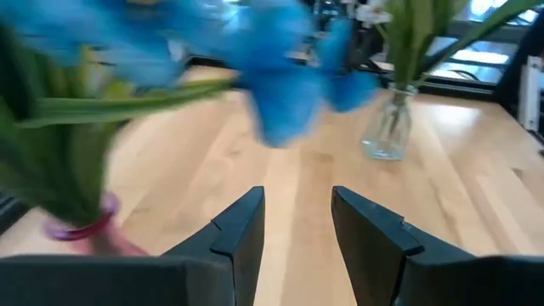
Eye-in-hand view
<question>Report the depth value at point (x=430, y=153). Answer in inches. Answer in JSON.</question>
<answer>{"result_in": 17.8}</answer>
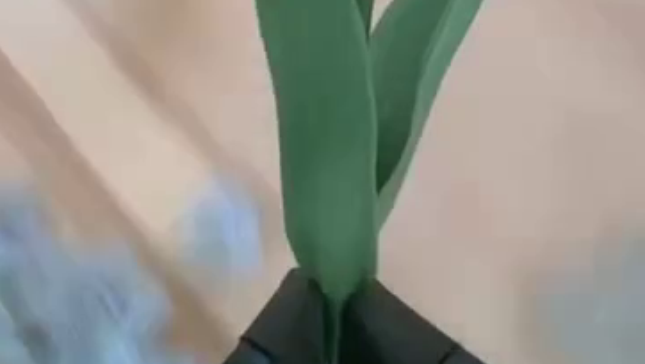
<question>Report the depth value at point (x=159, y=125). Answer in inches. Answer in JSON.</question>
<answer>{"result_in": 10.8}</answer>
